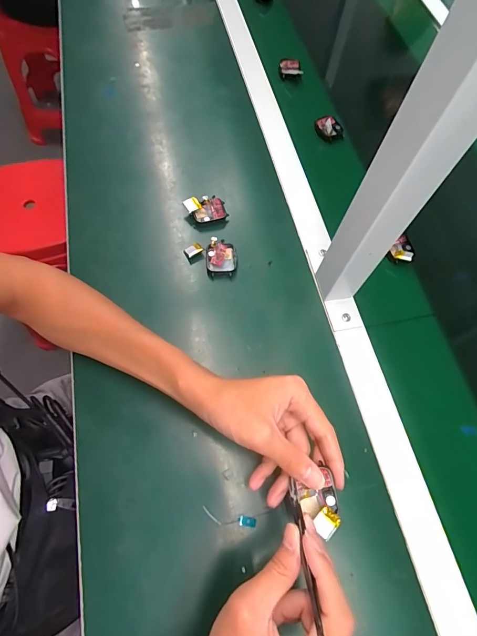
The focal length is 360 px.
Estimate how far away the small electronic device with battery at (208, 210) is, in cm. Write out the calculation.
Edges: (183, 205), (224, 205)
Real size ≈ 5.6 cm
Size in the image = 224 - 183 = 41 px
Distance = focal length · real size / size in the image = 360 · 5.6 / 41 = 49.2 cm
